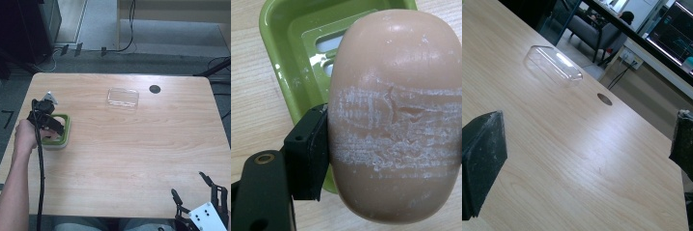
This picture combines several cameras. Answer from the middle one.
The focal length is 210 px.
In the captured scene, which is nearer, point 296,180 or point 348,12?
point 296,180

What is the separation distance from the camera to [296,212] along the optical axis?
17.6 cm

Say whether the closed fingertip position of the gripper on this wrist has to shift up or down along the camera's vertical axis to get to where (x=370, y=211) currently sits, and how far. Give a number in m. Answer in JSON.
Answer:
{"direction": "down", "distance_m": 0.029}

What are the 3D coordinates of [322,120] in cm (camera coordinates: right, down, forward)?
(-0.9, 0.2, 8.3)

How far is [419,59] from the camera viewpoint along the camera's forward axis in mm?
65

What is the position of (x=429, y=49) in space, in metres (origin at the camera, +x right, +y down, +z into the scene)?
(0.027, -0.022, 0.065)

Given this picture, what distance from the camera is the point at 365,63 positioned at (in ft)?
0.23

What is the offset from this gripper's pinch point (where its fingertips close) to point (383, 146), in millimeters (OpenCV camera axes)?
(-11, 3, -39)

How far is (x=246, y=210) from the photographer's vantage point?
5.2 cm

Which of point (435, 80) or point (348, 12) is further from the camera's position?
point (348, 12)

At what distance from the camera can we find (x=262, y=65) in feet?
0.54

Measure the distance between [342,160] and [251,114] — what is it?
0.378 feet

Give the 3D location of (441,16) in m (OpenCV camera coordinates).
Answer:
(0.071, -0.074, 0.149)

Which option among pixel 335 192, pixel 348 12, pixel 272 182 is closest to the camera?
pixel 272 182

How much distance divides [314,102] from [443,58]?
100mm

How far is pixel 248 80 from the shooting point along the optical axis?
16.7 centimetres

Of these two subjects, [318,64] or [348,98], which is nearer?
[348,98]

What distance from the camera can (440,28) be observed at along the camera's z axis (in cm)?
6.8

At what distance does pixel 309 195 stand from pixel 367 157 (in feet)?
0.08

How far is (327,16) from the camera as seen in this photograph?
5.77 inches

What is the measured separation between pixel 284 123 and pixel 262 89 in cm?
3.0

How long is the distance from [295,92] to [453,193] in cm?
14.5

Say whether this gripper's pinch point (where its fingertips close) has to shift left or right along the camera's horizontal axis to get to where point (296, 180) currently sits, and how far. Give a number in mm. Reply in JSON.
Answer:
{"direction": "left", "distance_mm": 40}

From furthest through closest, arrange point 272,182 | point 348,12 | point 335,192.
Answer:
point 348,12
point 335,192
point 272,182

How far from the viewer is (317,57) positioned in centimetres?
15.2

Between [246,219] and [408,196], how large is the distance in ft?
0.17

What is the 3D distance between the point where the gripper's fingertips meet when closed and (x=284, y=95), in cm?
6.6
